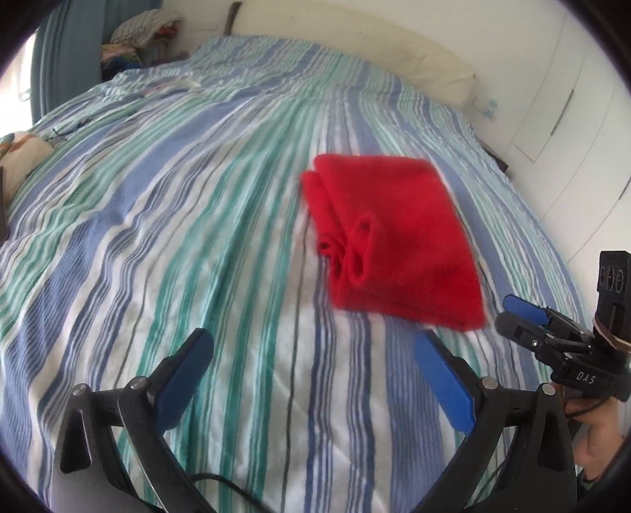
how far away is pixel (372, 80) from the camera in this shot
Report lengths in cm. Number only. 98.3
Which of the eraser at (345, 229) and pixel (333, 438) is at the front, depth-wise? No eraser visible.
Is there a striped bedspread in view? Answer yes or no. Yes.
